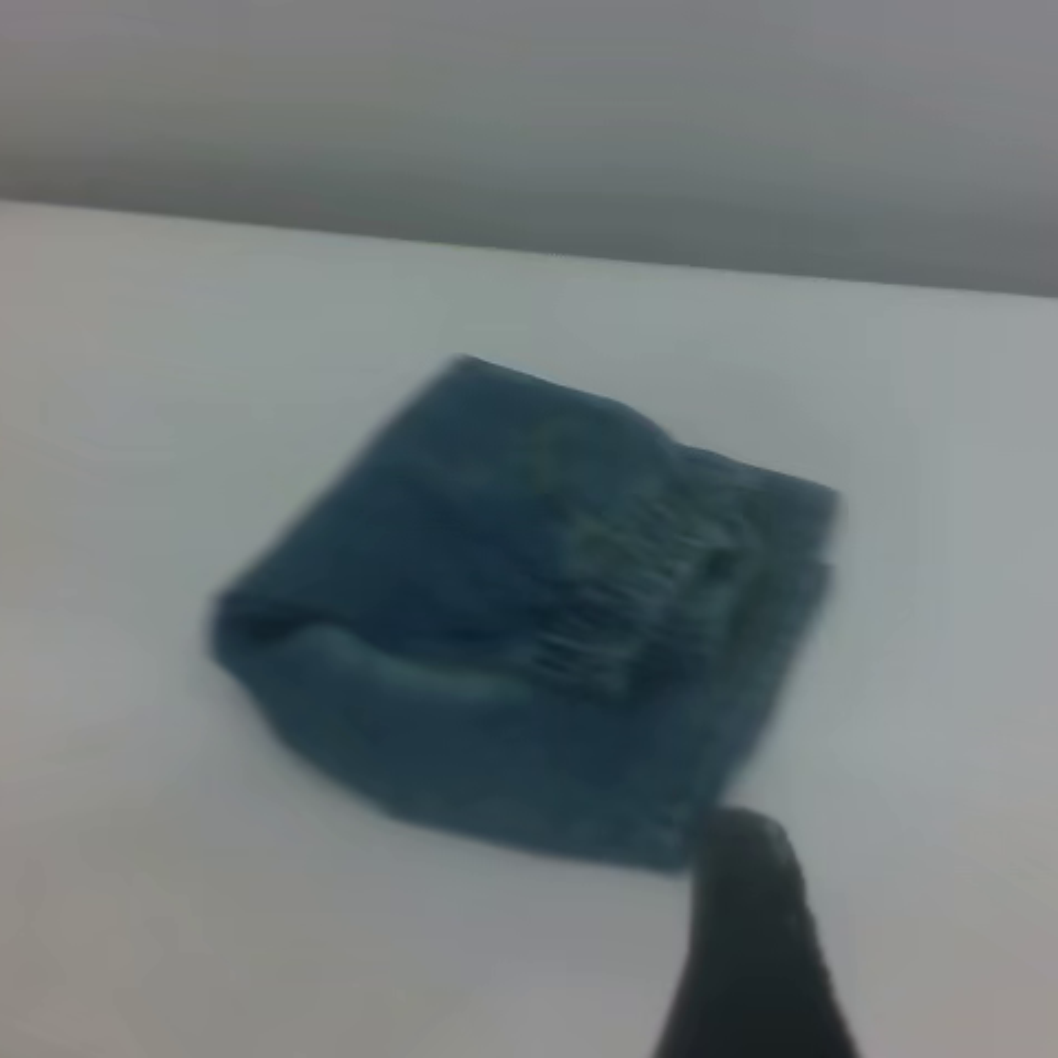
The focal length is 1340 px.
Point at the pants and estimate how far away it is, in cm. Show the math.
Pixel: (512, 620)
Edges: (297, 523), (768, 716)
Apparent size = √((768 − 297)² + (716 − 523)²) = 509 px
True size ≈ 24.9 cm
Depth = focal length × true size / apparent size = 1340 × 24.9 / 509 = 65.6 cm
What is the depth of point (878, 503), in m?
0.703
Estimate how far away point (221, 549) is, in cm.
73.1
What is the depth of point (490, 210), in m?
0.943
